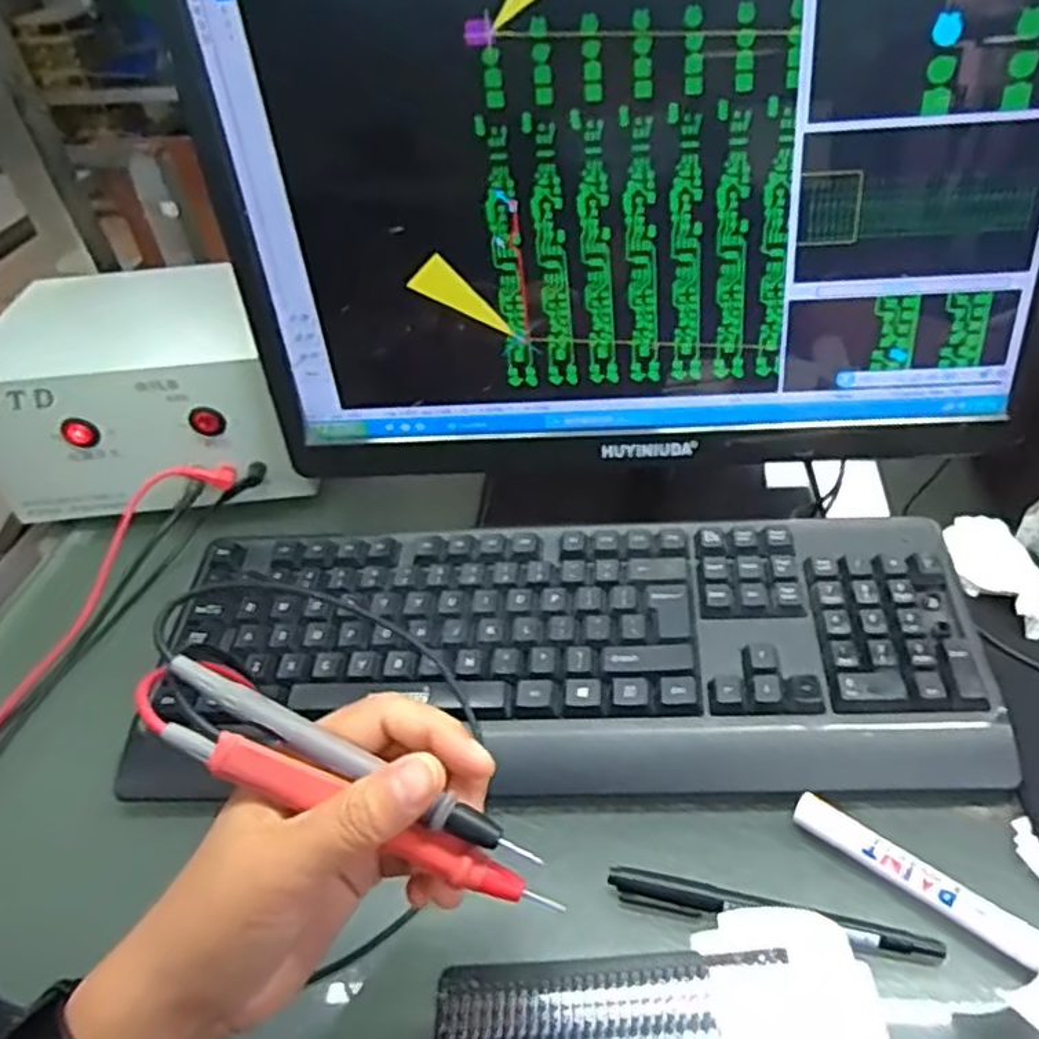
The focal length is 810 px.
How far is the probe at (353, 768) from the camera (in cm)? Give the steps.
Endpoints: (167, 662), (537, 864)
Physical span ~ 14.2 cm
Span in pixels = sqrt((537 - 167)**2 + (864 - 662)**2) = 422 px
Distance from the camera = focal length * physical span / span in pixels = 810 * 14.2 / 422 = 27.3 cm
